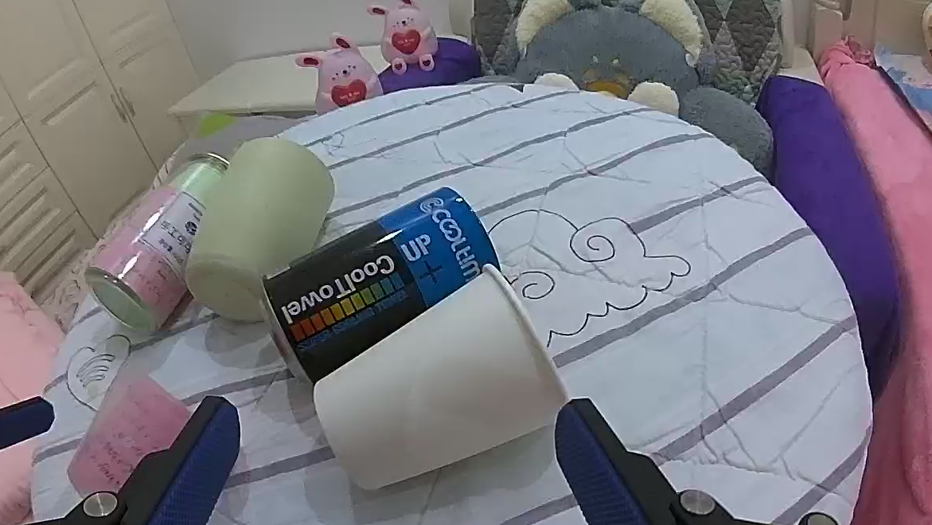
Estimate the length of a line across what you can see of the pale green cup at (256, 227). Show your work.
Real size ≈ 12.1 cm
Endpoints: (206, 306), (307, 148)
Apparent size = sqrt((307 - 206)^2 + (306 - 148)^2) = 188 px
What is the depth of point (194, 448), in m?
0.093
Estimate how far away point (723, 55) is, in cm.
69.1
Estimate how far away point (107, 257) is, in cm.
28.2
